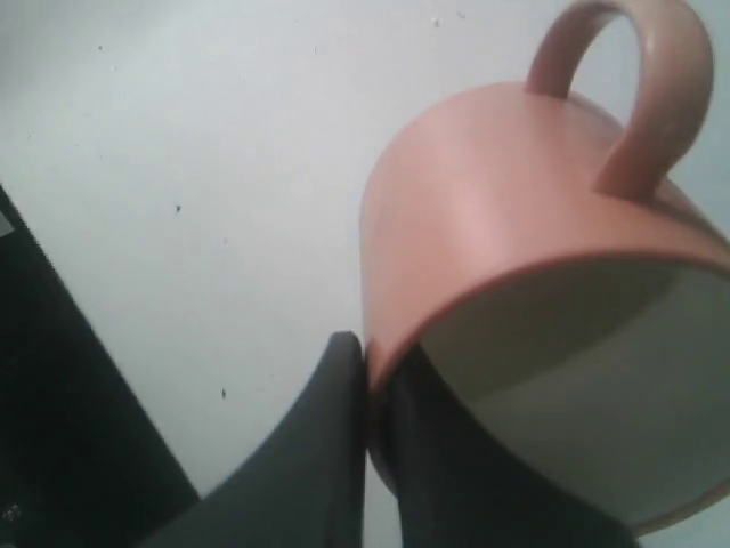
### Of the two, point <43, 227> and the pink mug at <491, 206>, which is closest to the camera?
The pink mug at <491, 206>

